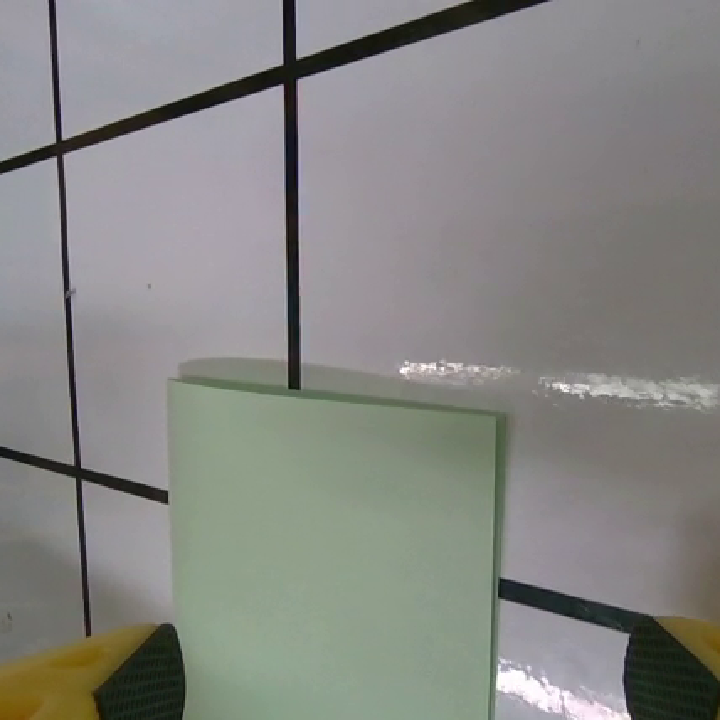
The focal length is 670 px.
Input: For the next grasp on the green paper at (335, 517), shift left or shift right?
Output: left
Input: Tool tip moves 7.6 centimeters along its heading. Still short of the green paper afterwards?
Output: no
